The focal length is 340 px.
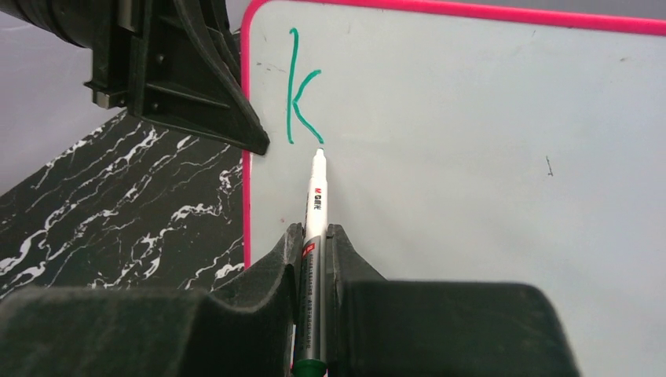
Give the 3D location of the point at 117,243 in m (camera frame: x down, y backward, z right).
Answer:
(0.063, -0.419, -0.268)

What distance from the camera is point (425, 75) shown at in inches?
7.03

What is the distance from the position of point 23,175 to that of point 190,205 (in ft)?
0.918

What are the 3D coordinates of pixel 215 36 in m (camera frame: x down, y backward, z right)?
(-0.094, -0.205, -0.071)

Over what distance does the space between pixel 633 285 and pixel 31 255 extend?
59.1cm

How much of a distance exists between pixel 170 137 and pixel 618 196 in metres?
0.526

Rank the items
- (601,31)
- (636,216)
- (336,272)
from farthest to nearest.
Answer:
(636,216)
(601,31)
(336,272)

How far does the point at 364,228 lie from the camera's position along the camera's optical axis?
8.82 inches

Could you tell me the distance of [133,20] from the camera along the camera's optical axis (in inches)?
7.07

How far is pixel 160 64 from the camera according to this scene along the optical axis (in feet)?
0.644

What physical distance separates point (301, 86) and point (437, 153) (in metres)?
0.088

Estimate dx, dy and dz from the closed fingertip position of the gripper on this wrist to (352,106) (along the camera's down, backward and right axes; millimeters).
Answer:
(-67, -48, 19)

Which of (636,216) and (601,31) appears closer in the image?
(601,31)

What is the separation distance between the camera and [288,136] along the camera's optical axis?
21.7 cm

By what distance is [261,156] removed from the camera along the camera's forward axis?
0.229 m

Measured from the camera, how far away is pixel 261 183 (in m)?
0.236

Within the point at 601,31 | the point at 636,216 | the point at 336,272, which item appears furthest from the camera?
the point at 636,216

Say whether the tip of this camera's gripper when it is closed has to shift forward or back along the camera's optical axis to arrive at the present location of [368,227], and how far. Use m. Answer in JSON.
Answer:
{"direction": "forward", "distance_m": 0.074}

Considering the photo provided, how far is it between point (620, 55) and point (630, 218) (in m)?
0.082

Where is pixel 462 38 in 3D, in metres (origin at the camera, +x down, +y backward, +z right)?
(-0.076, -0.167, 0.064)

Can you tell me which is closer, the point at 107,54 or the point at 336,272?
the point at 336,272

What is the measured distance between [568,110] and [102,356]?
19.8cm

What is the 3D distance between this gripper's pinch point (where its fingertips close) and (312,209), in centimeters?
1.0

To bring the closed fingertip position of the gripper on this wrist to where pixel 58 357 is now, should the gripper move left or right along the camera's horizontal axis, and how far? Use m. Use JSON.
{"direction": "left", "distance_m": 0.017}

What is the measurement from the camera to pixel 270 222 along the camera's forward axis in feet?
0.807

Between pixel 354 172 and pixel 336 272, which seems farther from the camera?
pixel 354 172

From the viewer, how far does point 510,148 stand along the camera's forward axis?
179 mm
